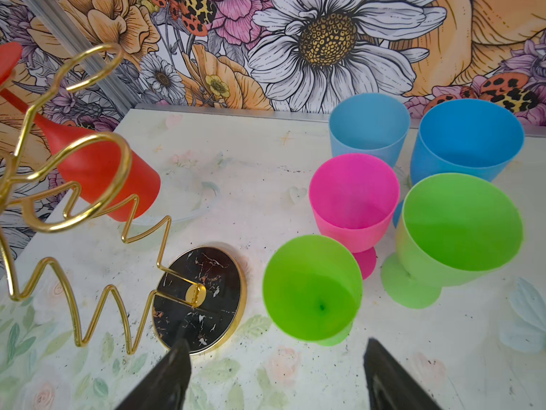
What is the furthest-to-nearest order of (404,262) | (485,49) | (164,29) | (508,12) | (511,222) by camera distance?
(164,29) > (485,49) > (508,12) > (404,262) > (511,222)

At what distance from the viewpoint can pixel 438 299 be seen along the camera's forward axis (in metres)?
0.31

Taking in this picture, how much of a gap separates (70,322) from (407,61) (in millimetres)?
726

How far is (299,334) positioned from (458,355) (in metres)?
0.23

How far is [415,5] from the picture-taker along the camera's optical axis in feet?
1.12

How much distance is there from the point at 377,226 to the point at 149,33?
2.053 feet

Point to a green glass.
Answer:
(312, 291)

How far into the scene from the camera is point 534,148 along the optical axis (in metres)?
0.37

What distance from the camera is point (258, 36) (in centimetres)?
46.2

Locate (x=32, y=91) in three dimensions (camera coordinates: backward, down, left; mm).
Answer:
(-582, -247, 564)

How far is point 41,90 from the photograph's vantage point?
59.6cm

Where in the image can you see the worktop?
[422,360]

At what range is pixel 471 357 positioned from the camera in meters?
0.27

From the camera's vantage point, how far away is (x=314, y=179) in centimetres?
24.5

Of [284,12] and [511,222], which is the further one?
[284,12]

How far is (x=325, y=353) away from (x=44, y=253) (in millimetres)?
628

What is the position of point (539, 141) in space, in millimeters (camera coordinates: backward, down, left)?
(-373, -92, -416)

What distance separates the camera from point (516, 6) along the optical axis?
30.8cm

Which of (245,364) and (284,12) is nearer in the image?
(245,364)
